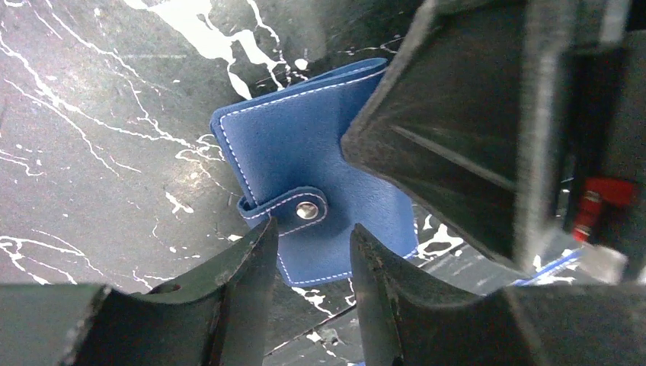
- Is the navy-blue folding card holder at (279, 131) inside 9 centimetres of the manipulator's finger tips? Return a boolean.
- true
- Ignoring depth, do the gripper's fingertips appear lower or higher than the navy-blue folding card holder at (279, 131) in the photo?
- lower
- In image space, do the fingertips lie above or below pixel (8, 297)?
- above
